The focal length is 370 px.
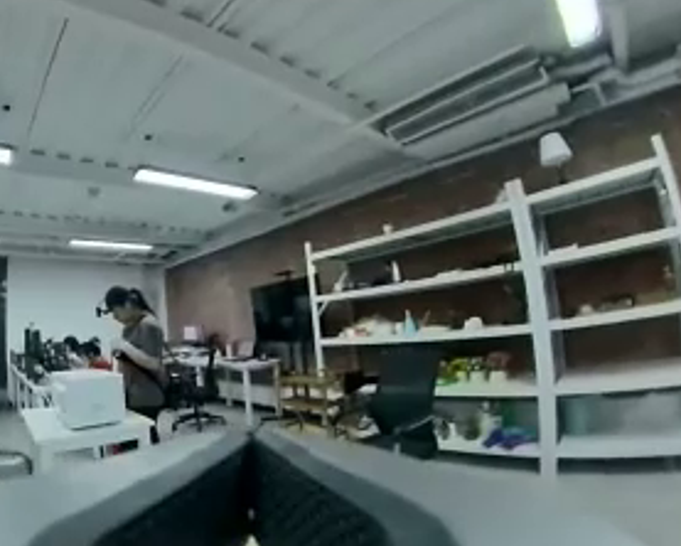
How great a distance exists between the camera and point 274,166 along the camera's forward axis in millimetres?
3654

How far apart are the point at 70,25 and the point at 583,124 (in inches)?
143.45

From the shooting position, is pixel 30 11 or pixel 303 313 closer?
pixel 30 11

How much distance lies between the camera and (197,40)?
1630 millimetres

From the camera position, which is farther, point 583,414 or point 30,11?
point 583,414

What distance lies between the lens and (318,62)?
7.309 feet

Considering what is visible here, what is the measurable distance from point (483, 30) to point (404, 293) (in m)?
2.332

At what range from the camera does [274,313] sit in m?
4.229

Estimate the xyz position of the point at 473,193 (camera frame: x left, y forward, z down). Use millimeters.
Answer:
(-1189, 3269, -688)

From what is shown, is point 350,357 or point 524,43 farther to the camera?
point 350,357

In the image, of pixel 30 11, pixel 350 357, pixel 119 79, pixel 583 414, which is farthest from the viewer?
pixel 350 357

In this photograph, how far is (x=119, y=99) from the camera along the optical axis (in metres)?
2.107

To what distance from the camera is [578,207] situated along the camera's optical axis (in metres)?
2.775

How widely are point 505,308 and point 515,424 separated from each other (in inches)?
36.06

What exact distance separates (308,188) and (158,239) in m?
2.386

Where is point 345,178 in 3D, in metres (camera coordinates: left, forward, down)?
(-0.074, 4.137, -1.061)

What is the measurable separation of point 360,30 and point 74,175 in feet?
8.903

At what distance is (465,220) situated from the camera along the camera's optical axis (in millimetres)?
2739

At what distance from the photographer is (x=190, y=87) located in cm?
219.0

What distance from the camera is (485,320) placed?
3195 mm

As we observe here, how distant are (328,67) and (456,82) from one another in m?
0.935

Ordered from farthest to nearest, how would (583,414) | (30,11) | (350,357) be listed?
(350,357) → (583,414) → (30,11)

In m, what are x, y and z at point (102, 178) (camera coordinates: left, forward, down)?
(2.219, 2.944, -0.888)
